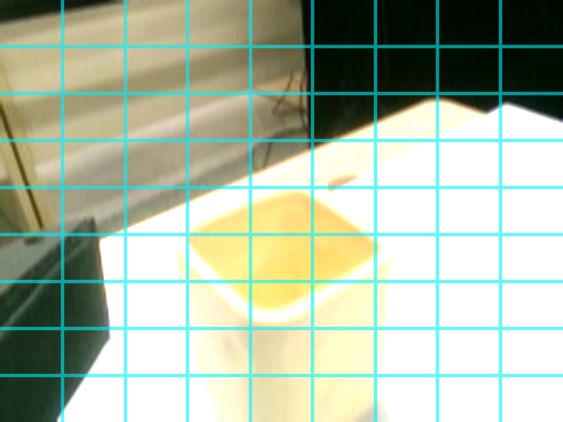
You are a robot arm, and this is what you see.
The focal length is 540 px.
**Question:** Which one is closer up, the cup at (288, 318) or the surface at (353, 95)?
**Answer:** Looks like the cup at (288, 318).

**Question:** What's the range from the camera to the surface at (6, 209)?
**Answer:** 61.4 inches from the camera.

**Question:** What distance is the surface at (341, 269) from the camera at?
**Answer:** Depth: 11.2 inches.

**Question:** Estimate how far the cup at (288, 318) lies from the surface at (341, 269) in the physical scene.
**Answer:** That's roughly 3.3 inches.

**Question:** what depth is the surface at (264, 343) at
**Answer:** 8.3 inches, roughly.

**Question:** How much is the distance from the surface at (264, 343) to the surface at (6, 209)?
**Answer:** I'd say 61.3 inches.

